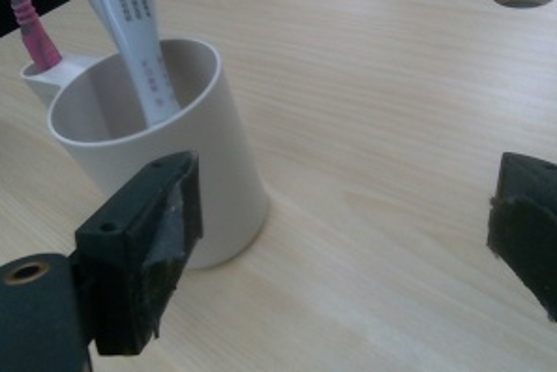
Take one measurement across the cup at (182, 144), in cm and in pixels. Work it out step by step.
Physical size ~ 6.6 cm
Endpoints: (91, 175), (241, 125)
Size in pixels = sqrt((241 - 91)**2 + (175 - 125)**2) = 158 px
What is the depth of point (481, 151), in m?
0.237
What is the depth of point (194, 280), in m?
0.213
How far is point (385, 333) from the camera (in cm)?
17.6
